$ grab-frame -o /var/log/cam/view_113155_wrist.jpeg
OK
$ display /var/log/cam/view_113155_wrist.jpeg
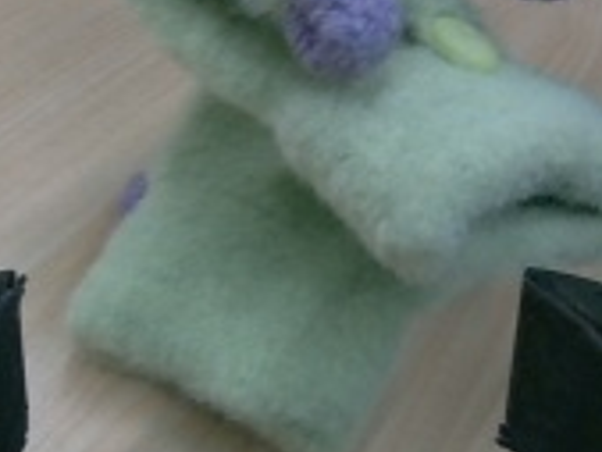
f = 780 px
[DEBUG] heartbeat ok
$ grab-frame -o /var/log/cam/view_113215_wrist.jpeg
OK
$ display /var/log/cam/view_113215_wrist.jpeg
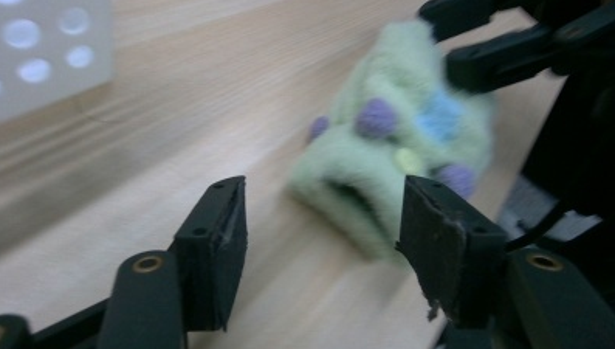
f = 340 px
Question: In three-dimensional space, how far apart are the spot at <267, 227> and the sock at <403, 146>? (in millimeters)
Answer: The estimated distance from the sock at <403, 146> to the spot at <267, 227> is 65 millimeters.

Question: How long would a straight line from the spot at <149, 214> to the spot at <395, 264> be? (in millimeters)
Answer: The Euclidean distance from the spot at <149, 214> to the spot at <395, 264> measures 108 millimeters.

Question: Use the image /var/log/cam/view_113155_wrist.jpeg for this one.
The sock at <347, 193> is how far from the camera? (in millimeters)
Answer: The estimated depth of the sock at <347, 193> from the camera is 102 millimeters.

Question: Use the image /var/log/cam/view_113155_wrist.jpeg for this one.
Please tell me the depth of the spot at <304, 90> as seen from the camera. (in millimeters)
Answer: In camera coordinates, the spot at <304, 90> has a depth of 108 millimeters.

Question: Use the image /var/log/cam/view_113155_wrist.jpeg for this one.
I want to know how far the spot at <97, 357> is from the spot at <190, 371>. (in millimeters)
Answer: Taking depth into account, the spot at <97, 357> and the spot at <190, 371> are 25 millimeters apart.

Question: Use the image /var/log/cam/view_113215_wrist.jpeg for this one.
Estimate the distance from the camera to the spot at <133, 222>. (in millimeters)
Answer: The spot at <133, 222> has a depth from the camera of 119 millimeters.

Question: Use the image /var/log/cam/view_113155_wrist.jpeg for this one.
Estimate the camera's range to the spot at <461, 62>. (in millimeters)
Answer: The spot at <461, 62> sits 112 millimeters from the camera.

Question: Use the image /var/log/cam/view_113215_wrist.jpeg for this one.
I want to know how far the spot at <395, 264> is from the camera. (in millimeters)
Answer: Measured from the camera, the spot at <395, 264> is 155 millimeters away.

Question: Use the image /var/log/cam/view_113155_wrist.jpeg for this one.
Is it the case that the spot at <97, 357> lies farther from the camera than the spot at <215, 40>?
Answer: Yes.

